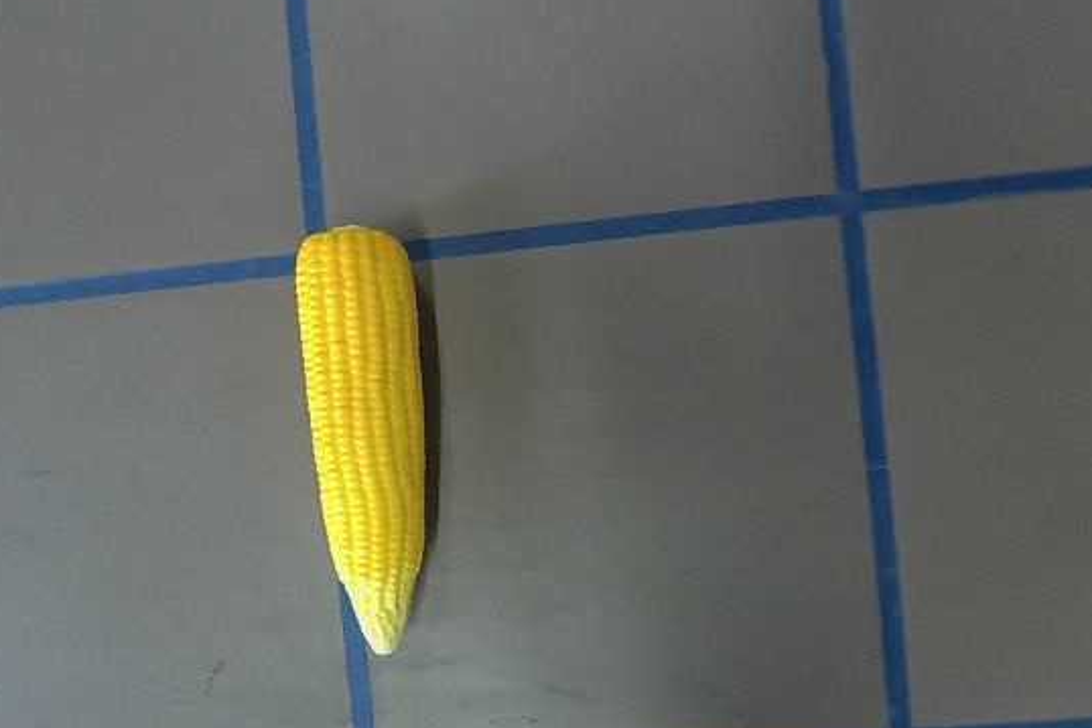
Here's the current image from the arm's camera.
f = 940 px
From the image, the width of the corn is estimated at 4.7 cm.
End to end, the corn spans about 18.2 cm.
The picture puts the corn at a depth of 38.6 cm.
